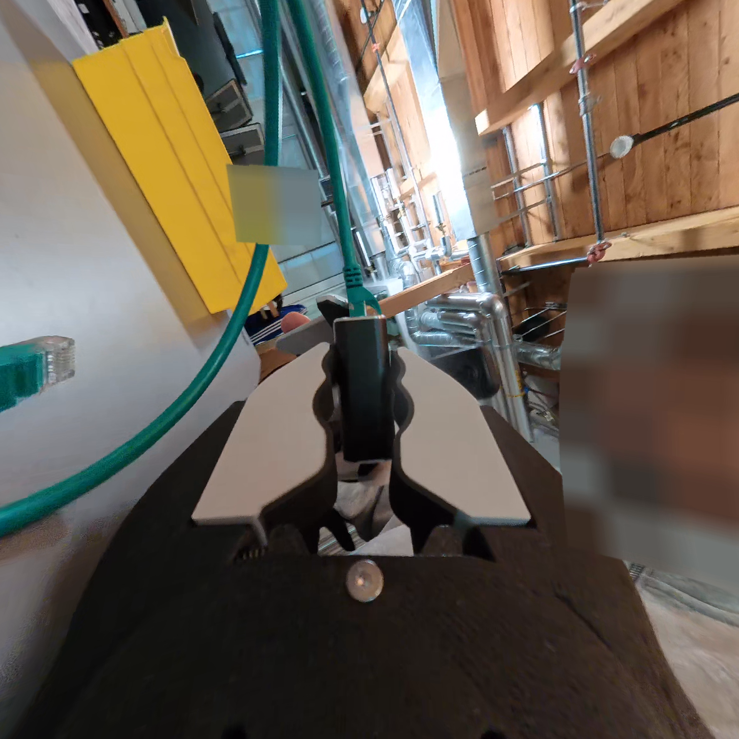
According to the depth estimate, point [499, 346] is 2.83 m from the camera.
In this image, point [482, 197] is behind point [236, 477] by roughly 2.54 m.
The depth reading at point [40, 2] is 0.30 m.
